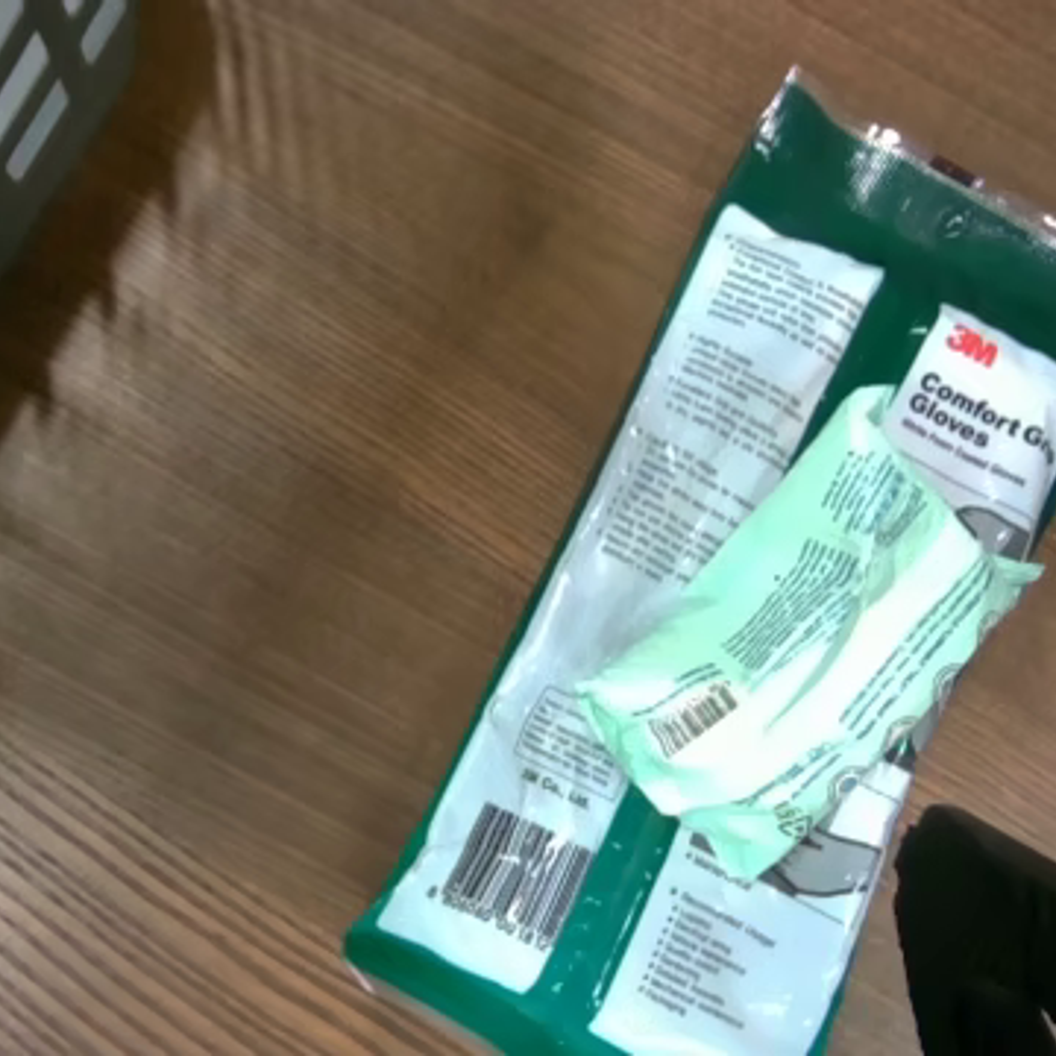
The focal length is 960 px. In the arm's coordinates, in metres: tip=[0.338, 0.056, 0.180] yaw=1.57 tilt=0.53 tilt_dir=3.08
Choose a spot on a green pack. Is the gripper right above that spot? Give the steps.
Green pack: pixel (564, 925)
Going straight down, the gripper lands at: (377, 690)
Offset right in the image: about 0.054 m
Offset up in the image: about -0.065 m
Image right, in the arm's axes = (cos(yaw), sin(yaw)) = (cos(1.57), sin(1.57)) = (0.001, 1.000)
Image up, in the arm's axes = (-sin(yaw), cos(yaw)) = (-1.000, 0.001)
Move = offset right * image right + offset up * image up = 0.054 * (0.001, 1.000) + (-0.065) * (-1.000, 0.001) = (0.065, 0.054) m
Target = tip + move = (0.338, 0.056) + (0.065, 0.054) = (0.403, 0.110) m
Distance to move = sqrt(0.065^2 + 0.054^2) = 0.085 m
Lined up (within 0.02 m)? 0.085 >= 0.02, so no
